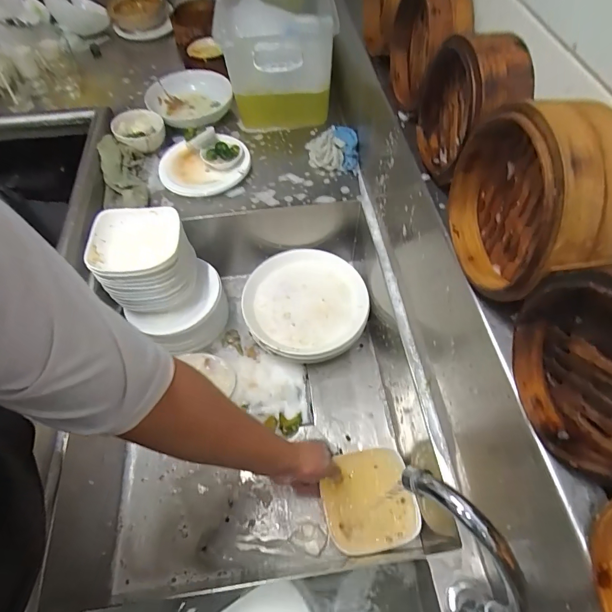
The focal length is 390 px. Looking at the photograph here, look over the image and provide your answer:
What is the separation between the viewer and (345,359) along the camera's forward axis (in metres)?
0.82

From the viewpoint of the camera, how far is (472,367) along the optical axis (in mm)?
740

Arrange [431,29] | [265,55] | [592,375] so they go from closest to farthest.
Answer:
[592,375] → [431,29] → [265,55]

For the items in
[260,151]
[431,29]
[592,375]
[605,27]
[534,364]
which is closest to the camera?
[592,375]

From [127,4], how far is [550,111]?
1.58 meters

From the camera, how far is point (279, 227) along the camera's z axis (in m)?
0.83

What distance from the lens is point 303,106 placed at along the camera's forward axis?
2.946 ft

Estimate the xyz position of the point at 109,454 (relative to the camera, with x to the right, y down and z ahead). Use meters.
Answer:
(-0.340, 0.257, 0.667)

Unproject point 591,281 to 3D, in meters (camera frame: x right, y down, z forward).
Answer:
(0.185, -0.016, 0.250)

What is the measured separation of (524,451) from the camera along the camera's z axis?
2.156 ft

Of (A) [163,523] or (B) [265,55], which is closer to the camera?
(A) [163,523]

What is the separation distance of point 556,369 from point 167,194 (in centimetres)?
76.6

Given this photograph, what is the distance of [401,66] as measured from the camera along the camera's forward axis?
575mm

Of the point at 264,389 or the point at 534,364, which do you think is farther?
the point at 264,389

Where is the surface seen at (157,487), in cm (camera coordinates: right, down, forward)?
(-26.7, 32.5, 69.1)

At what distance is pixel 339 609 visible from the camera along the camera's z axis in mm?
499

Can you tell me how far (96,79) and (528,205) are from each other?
125.0cm

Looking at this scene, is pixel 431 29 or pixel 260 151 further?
pixel 260 151

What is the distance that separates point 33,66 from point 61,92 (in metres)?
0.10

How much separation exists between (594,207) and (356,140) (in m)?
0.63

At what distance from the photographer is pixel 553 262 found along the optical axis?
11.35 inches

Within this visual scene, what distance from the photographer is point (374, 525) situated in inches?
24.74

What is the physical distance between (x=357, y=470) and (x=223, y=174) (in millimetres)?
642
